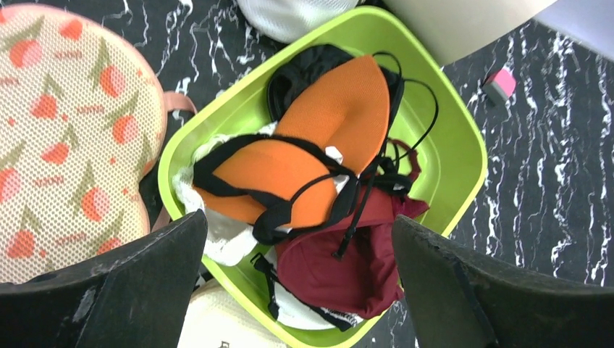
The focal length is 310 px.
approach-axis distance from the fingertips to the laundry bag at x=86, y=104: 154 mm
distance from fingertips to the pink strap at x=177, y=101: 273 mm
required lateral move for the laundry bag at x=86, y=104: left
